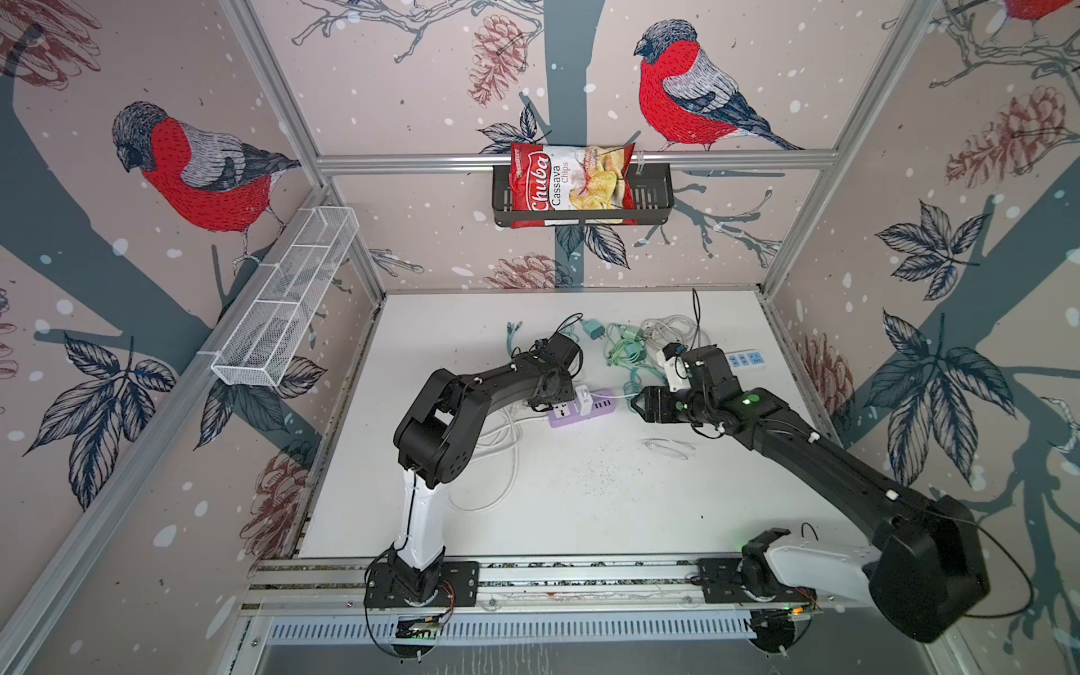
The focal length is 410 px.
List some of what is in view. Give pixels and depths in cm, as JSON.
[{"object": "red cassava chips bag", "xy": [551, 184], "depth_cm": 90.8}, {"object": "white wire mesh basket", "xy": [258, 344], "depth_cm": 72.2}]
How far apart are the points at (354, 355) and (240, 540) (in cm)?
52.2
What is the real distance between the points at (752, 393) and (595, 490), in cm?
40.6
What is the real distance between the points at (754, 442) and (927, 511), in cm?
18.4
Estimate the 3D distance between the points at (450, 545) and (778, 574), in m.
0.577
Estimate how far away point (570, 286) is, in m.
1.284
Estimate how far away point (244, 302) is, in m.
0.722
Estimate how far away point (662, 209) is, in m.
0.972
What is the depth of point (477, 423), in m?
0.539
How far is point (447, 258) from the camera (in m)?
1.220
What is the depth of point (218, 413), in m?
0.697
